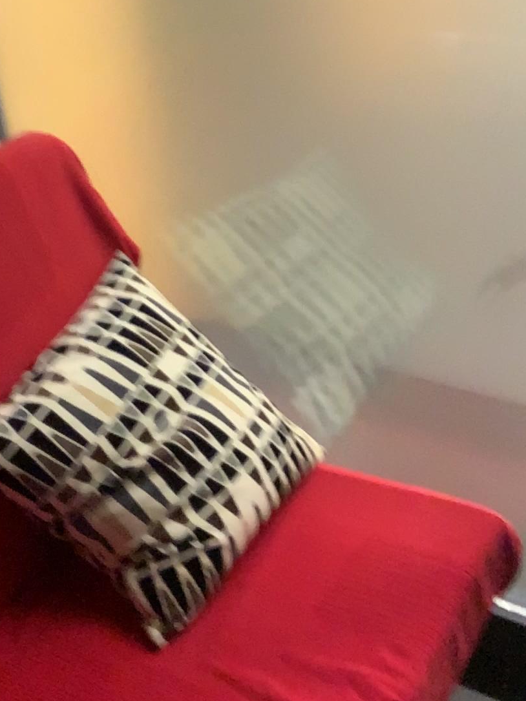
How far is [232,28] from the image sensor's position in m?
1.67

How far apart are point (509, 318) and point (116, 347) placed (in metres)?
0.89

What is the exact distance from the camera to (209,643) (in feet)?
4.47

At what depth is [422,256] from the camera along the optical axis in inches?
69.8

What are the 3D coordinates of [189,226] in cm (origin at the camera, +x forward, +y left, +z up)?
(173, 12, 21)

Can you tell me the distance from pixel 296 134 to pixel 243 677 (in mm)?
858

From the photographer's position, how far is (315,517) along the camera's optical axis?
5.04 feet

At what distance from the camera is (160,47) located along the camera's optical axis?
5.48ft

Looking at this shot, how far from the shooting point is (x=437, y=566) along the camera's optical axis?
1.44 metres

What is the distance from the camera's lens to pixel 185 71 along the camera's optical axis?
5.50 ft

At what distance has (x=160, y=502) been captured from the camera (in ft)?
4.66

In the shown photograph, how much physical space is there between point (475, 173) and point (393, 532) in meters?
0.61

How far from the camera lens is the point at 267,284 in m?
1.72

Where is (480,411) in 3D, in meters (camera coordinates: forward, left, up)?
(1.66, -0.34, -0.09)

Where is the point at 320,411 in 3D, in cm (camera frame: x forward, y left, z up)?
(178, -10, -10)
